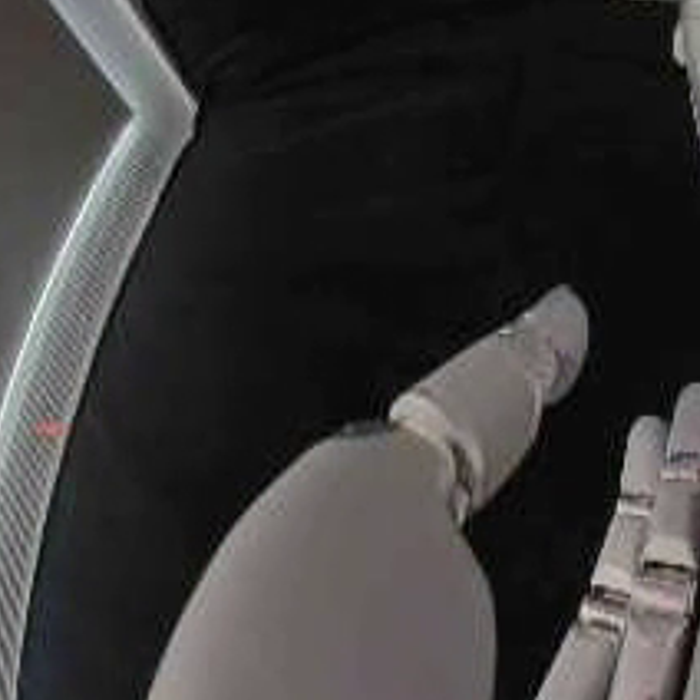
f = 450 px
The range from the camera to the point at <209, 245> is 1326 millimeters.
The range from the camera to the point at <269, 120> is 1520 millimeters.
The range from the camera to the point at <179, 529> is 909 millimeters.
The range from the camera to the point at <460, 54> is 1184 millimeters.
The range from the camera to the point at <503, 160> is 907 millimeters.
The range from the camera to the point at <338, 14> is 1489 millimeters.
